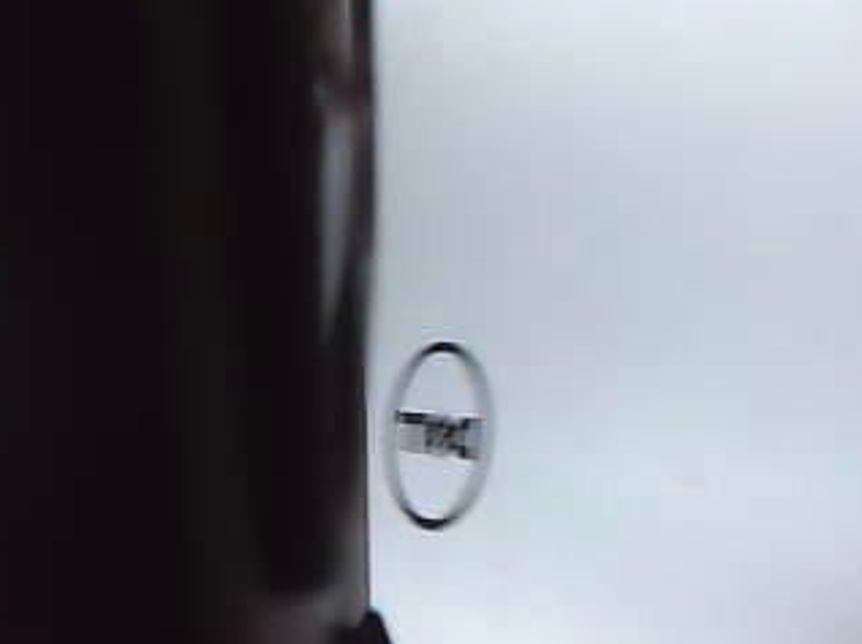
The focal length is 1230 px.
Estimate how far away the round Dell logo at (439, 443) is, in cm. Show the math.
Actual span: about 3.9 cm
Edges: (439, 343), (439, 528)
Span in the image = 528 - 343 = 185 px
Depth = focal length * actual span / span in the image = 1230 * 3.9 / 185 = 25.9 cm
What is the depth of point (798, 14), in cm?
19.9
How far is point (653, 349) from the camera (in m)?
0.215
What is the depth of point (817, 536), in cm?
17.9
